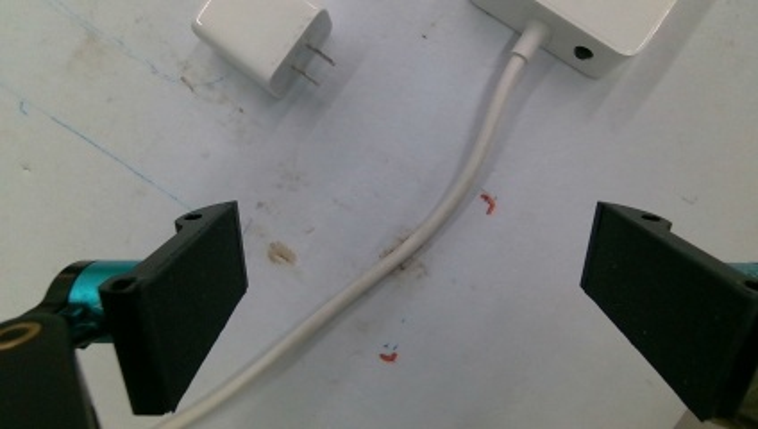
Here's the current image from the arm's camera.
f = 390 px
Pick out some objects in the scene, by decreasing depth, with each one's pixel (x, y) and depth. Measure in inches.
- white cable: [535, 34], 7.2 in
- white power adapter: [274, 43], 7.1 in
- white adapter box: [594, 38], 6.7 in

